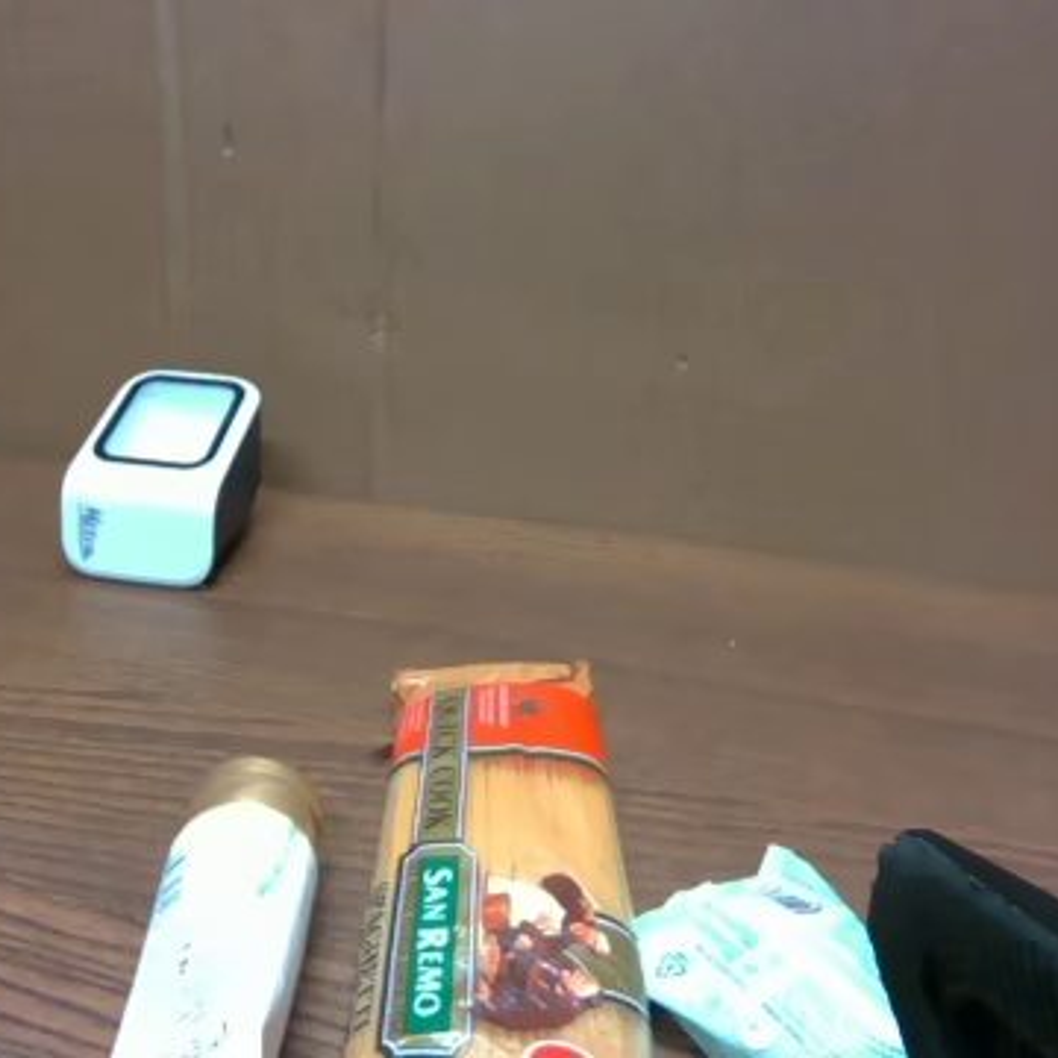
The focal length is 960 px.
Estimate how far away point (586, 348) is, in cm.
59.1
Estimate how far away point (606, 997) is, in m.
0.256
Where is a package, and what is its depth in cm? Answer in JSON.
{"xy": [498, 953], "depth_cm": 26.6}
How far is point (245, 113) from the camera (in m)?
0.587
